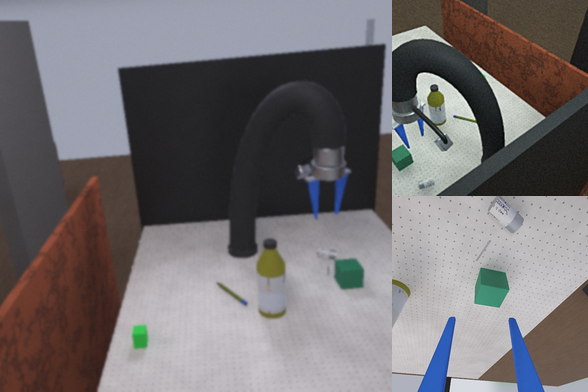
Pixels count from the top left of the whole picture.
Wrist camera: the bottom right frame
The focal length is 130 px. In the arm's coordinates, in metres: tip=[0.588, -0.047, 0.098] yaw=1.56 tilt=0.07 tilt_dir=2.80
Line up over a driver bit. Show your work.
Driver bit: at (483, 250)
Where the gripper would land: (480, 246)
Error right in the picture ≈ 0.004 m
Error up in the picture ≈ -0.006 m
Picture right, in the arm's axes = (cos(yaw), sin(yaw)) = (cos(1.56), sin(1.56)) = (0.011, 1.000)
Picture up, in the arm's axes = (-sin(yaw), cos(yaw)) = (-1.000, 0.011)
Move = error right × picture right + error up × picture up = 0.004 × (0.011, 1.000) + (-0.006) × (-1.000, 0.011) = (0.006, 0.004) m
Target = tip + move = (0.588, -0.047) + (0.006, 0.004) = (0.594, -0.043) m
Length of the move = √(0.006² + 0.004²) = 0.007 m
Lined up already (within 0.02 m)? 0.007 < 0.02, so yes
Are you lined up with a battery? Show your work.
Battery: at (505, 214)
Where the gripper would land: (480, 246)
Error right in the picture ≈ 0.034 m
Error up in the picture ≈ 0.058 m
Picture right, in the arm's axes = (cos(yaw), sin(yaw)) = (cos(1.56), sin(1.56)) = (0.011, 1.000)
Picture up, in the arm's axes = (-sin(yaw), cos(yaw)) = (-1.000, 0.011)
Move = error right × picture right + error up × picture up = 0.034 × (0.011, 1.000) + 0.058 × (-1.000, 0.011) = (-0.058, 0.035) m
Target = tip + move = (0.588, -0.047) + (-0.058, 0.035) = (0.530, -0.012) m
Length of the move = √((-0.058)² + 0.035²) = 0.068 m
Lined up (within 0.02 m)? 0.068 ≥ 0.02, so no
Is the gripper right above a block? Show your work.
Block: at (491, 288)
Where the gripper would land: (480, 246)
Error right in the picture ≈ 0.018 m
Error up in the picture ≈ -0.054 m
Picture right, in the arm's axes = (cos(yaw), sin(yaw)) = (cos(1.56), sin(1.56)) = (0.011, 1.000)
Picture up, in the arm's axes = (-sin(yaw), cos(yaw)) = (-1.000, 0.011)
Move = error right × picture right + error up × picture up = 0.018 × (0.011, 1.000) + (-0.054) × (-1.000, 0.011) = (0.054, 0.017) m
Target = tip + move = (0.588, -0.047) + (0.054, 0.017) = (0.642, -0.030) m
Length of the move = √(0.054² + 0.017²) = 0.057 m
Lined up (within 0.02 m)? 0.057 ≥ 0.02, so no
